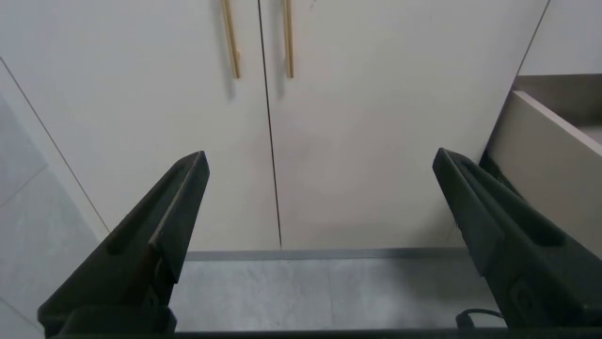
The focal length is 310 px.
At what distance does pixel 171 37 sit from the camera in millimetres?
428

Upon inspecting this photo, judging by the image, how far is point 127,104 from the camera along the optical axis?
1.613 feet

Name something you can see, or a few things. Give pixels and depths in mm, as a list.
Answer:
- cabinet doors [276, 121]: 517 mm

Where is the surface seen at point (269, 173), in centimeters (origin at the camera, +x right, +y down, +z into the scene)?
(-5.6, -0.1, 58.9)

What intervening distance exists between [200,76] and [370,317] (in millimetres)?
615

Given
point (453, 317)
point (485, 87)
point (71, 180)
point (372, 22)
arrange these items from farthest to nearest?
point (453, 317), point (71, 180), point (485, 87), point (372, 22)

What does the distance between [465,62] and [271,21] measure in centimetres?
29.7

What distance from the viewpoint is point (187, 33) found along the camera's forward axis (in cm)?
42.6

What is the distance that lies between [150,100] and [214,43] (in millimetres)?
145

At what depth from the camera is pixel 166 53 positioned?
44.2 cm

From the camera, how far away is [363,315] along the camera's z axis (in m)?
0.703

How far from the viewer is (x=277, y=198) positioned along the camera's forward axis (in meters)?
0.629

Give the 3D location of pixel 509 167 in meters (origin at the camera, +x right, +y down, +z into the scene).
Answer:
(0.368, -0.013, 0.531)

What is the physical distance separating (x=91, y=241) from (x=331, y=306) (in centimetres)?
56.3

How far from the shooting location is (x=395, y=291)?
29.37 inches

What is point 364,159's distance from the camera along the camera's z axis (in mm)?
574

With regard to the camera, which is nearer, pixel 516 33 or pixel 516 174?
pixel 516 33

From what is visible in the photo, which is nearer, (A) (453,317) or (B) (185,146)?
(B) (185,146)
